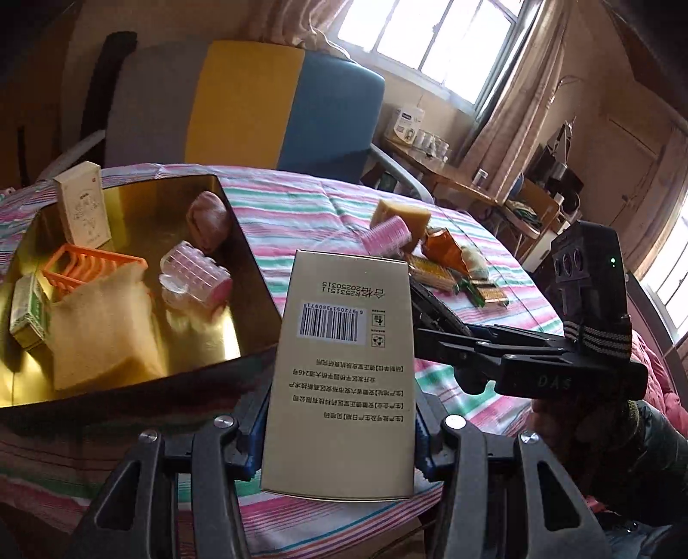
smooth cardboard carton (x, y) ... x=344, y=370
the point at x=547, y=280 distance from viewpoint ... 193cm.
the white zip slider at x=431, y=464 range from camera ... Not found.
